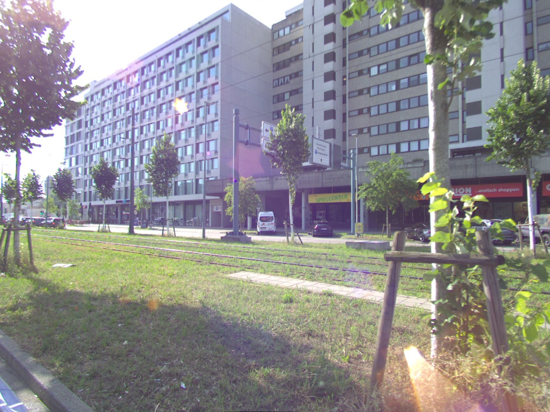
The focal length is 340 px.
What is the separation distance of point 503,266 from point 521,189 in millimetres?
22945

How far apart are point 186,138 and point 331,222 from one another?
2751 cm

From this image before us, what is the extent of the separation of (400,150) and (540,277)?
40.4 m

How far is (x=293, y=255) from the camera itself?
12747 millimetres

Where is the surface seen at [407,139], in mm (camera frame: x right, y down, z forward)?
(17208, -8465, 45436)

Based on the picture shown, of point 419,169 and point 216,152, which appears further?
point 216,152

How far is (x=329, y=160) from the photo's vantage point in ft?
88.3

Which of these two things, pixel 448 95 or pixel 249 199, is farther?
pixel 249 199

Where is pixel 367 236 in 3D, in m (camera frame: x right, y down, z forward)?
(8.46, 2.66, 31.70)

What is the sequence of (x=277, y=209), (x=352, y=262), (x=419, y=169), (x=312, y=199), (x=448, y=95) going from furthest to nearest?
1. (x=277, y=209)
2. (x=312, y=199)
3. (x=419, y=169)
4. (x=352, y=262)
5. (x=448, y=95)

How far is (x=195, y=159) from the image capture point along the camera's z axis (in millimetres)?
54343

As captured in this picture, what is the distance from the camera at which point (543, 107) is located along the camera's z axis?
479 inches

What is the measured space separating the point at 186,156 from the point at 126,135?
20.8 m

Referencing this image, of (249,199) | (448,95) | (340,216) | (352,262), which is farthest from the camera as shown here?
(340,216)

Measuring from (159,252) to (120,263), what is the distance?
3.03 meters

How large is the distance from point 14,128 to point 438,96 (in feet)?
32.4

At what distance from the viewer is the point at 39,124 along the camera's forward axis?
8773 mm

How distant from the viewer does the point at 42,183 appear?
42.9m

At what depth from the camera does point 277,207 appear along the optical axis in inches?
2391

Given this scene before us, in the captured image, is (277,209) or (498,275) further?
(277,209)

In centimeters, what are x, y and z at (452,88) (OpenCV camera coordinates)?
(113, -73, 225)

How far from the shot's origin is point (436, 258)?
11.6 meters

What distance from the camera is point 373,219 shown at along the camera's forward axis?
1646 inches
